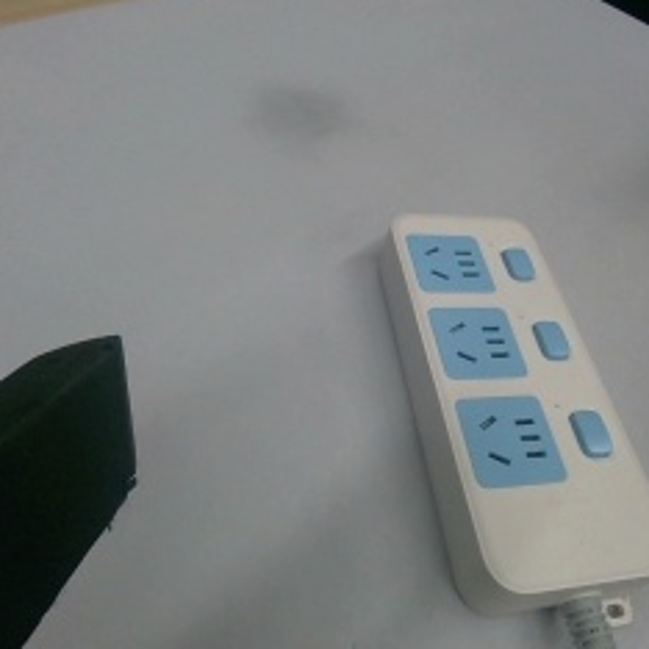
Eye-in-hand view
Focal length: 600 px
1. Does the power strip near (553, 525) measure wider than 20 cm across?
No
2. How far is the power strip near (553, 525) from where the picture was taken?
Roughly 19.4 cm
